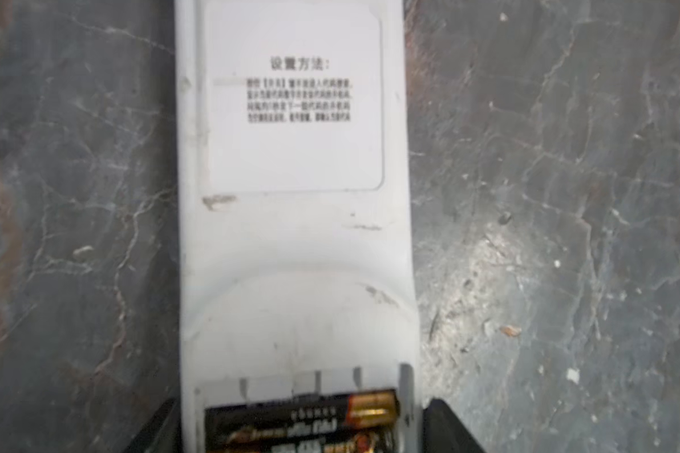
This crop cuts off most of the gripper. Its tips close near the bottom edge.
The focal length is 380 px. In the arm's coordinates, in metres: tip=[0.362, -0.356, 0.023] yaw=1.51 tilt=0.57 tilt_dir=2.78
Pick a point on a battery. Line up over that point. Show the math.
Battery: at (316, 415)
Spot straight below the gripper: (299, 427)
Offset right in the image ≈ 0.002 m
Offset up in the image ≈ 0.005 m
Image right, in the arm's axes = (cos(yaw), sin(yaw)) = (cos(1.51), sin(1.51)) = (0.061, 0.998)
Image up, in the arm's axes = (-sin(yaw), cos(yaw)) = (-0.998, 0.061)
Move = offset right × image right + offset up × image up = 0.002 × (0.061, 0.998) + 0.005 × (-0.998, 0.061) = (-0.005, 0.002) m
New position = tip + move = (0.362, -0.356) + (-0.005, 0.002) = (0.357, -0.354) m
Length of the move = √((-0.005)² + 0.002²) = 0.005 m
Lined up before the move (within 0.02 m)? 0.005 < 0.02, so yes
